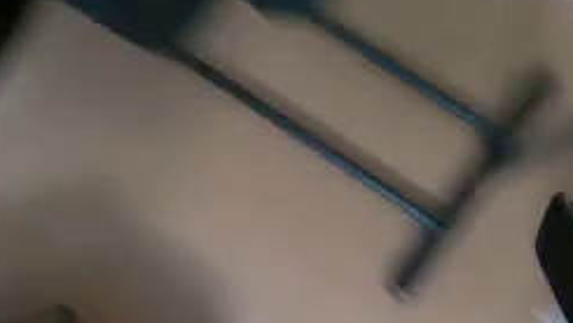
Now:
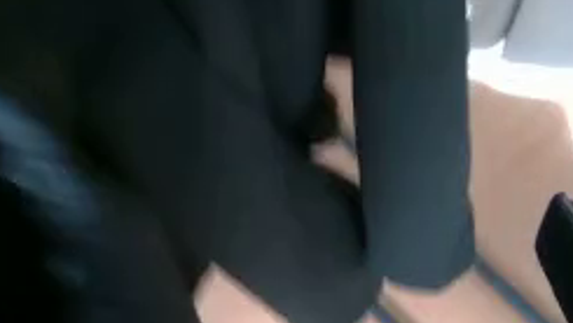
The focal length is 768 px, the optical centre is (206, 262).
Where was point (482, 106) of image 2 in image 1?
out of view
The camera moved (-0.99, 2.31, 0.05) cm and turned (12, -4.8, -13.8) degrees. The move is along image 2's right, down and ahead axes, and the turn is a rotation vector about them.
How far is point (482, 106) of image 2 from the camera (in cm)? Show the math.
Same point in image 1: out of view, so can't triangulate
Estimated depth: about 124.8 cm
